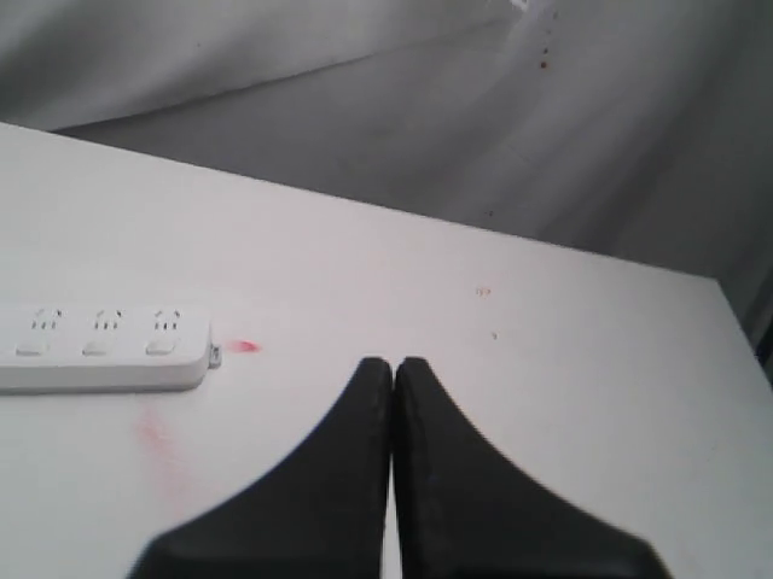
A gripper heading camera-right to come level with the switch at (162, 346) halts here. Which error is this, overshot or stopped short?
overshot
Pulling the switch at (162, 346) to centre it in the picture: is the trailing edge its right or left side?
left
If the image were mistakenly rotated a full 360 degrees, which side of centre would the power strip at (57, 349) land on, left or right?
left
